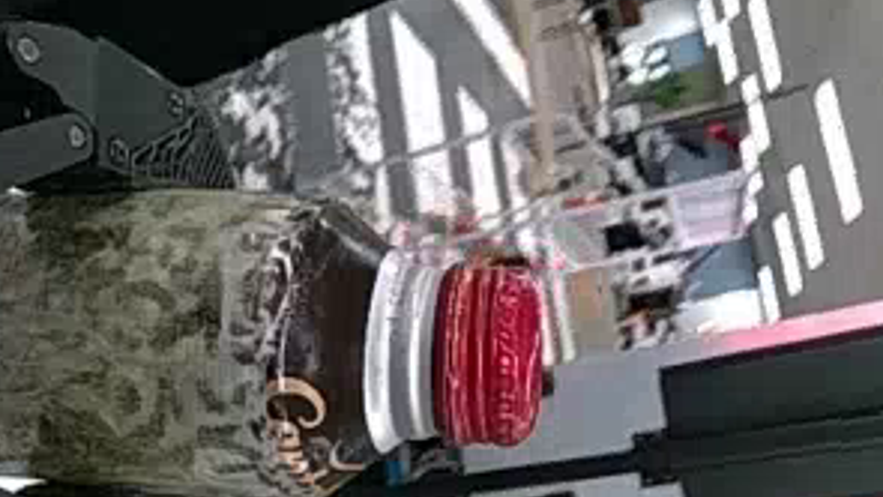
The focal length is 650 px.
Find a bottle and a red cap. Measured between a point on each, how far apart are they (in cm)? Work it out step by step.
Bottle: at (199, 345), depth ≈ 12.1 cm
Red cap: at (486, 369), depth ≈ 13.0 cm
Offset in the image plane ≈ 5.4 cm
Depth offset = 13.0 - 12.1 = 0.9 cm
Total distance = √(offset in the image plane² + depth offset²) = √(5.4² + 0.9²) = 5.5 cm
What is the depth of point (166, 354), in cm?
12.2
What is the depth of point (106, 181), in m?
0.14
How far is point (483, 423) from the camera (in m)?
0.13
